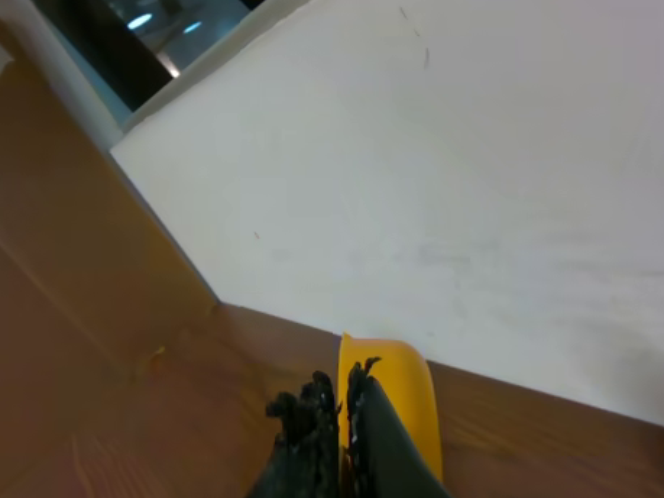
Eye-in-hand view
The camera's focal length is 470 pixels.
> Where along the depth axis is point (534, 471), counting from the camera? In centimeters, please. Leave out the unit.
34.3
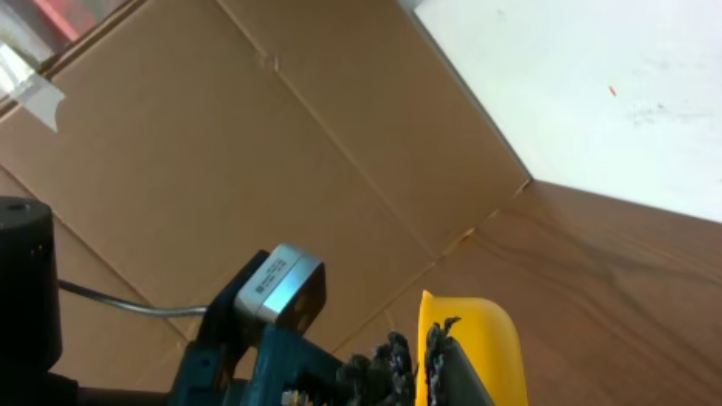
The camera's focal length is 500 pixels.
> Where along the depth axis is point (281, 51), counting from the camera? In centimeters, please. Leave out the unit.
74.7
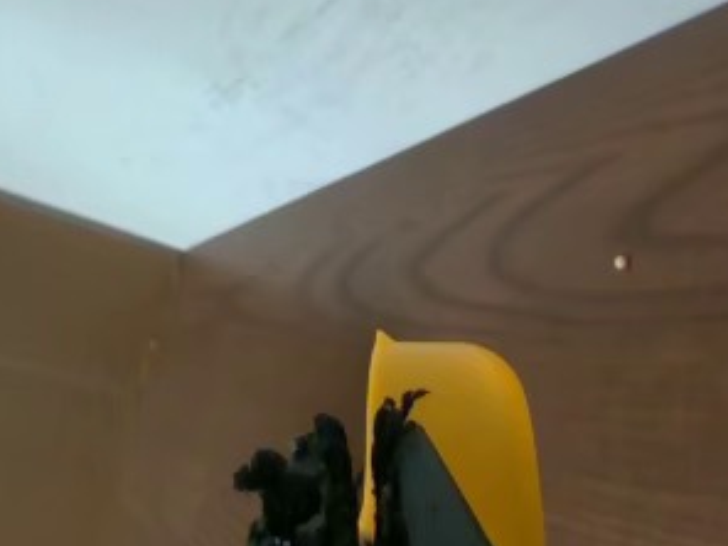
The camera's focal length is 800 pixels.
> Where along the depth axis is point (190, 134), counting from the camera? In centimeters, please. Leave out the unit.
71.3
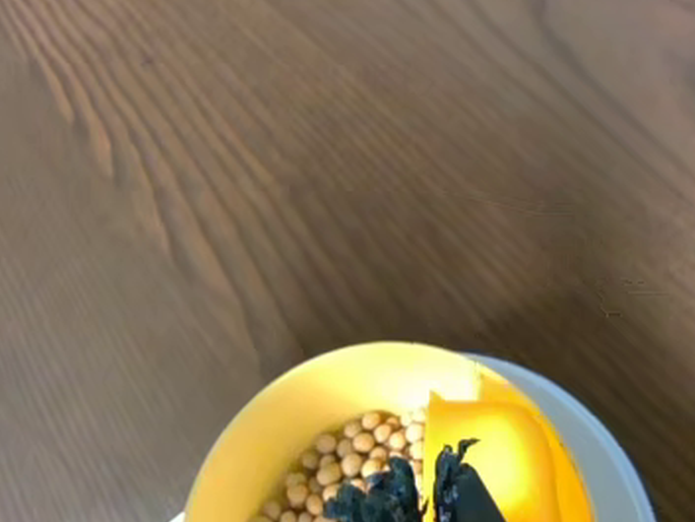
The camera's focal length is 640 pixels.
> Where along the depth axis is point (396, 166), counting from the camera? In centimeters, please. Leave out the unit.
32.7
